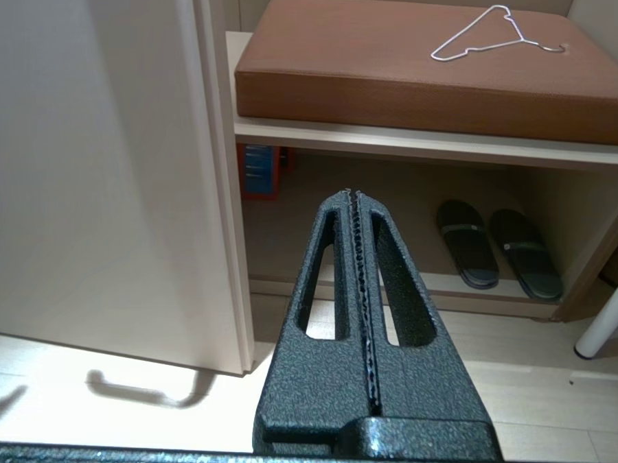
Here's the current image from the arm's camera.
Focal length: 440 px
**Question:** Out of point [49, 115] and point [42, 257], which is closer in?
**Answer:** Point [49, 115]

**Question:** So how far is point [42, 257] from point [441, 27]? (Unit: centimetres) Roughly is fine.
**Answer:** 86 cm

**Question:** depth of point [66, 412]
(Unit: centimetres) Roughly is fine.
**Answer:** 82 cm

**Question:** Which one's nearer, point [37, 238] or point [441, 27]?
**Answer:** Point [37, 238]

**Question:** Find the depth of point [66, 141]. (Unit: centimetres) Roughly is fine.
**Answer:** 56 cm

